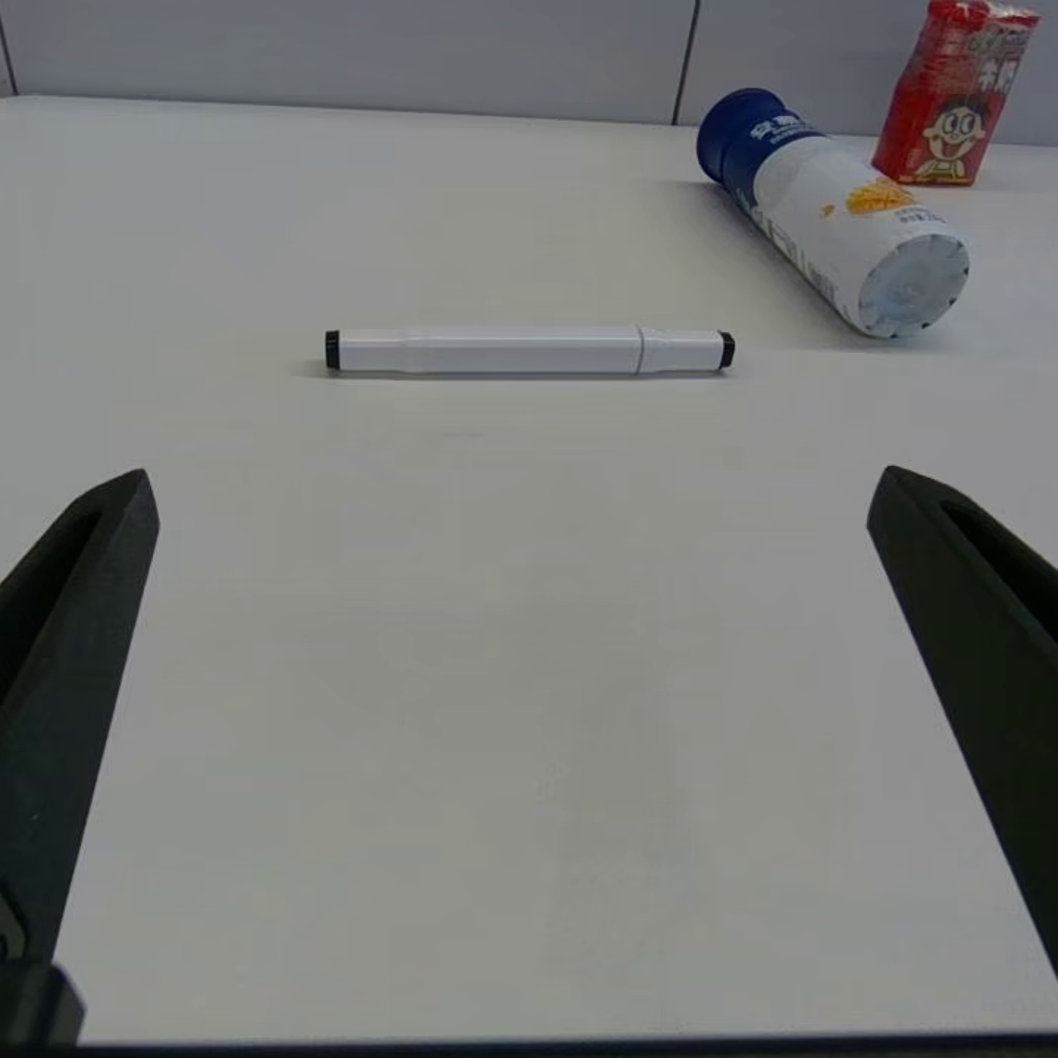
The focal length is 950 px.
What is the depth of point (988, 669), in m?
0.097
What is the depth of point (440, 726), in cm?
22.4
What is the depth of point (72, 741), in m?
0.091
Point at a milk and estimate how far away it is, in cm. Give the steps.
Location: (954, 91)
Endpoints: (903, 71), (1001, 111)
Apparent size = sqrt((1001 - 903)^2 + (111 - 71)^2) = 106 px
Actual size: about 5.5 cm
Distance = focal length * actual size / apparent size = 950 * 5.5 / 106 = 49.3 cm
